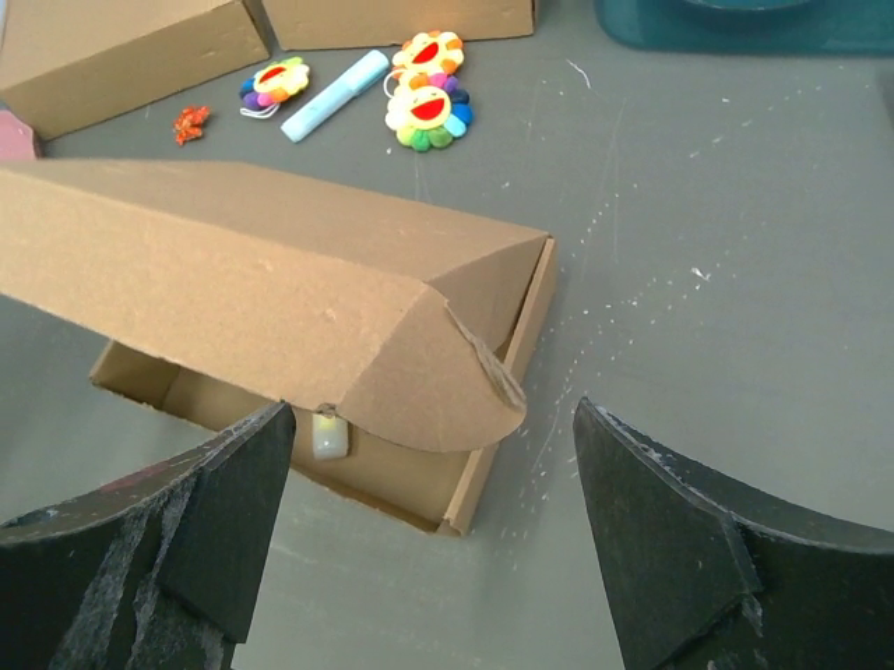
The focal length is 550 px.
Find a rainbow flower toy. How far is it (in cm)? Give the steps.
Location: (429, 112)
Endpoints: (386, 119), (469, 106)
Size in pixels = √((469 - 386)² + (119 - 106)²) = 84 px
Physical size ≈ 7.1 cm
Depth = focal length · physical size / size in pixels = 550 · 7.1 / 84 = 46.5 cm
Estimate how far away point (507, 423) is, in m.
0.215
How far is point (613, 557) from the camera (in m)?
0.117
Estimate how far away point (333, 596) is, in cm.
33.0
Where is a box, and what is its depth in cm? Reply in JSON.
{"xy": [85, 62], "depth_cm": 52.2}
